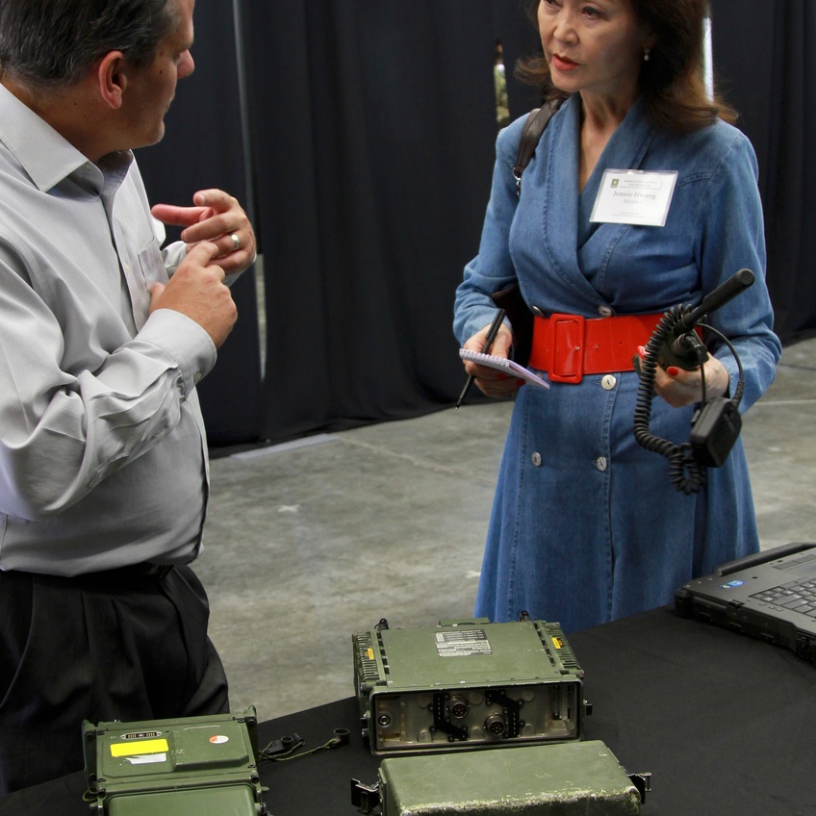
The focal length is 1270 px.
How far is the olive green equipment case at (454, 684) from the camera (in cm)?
124.9
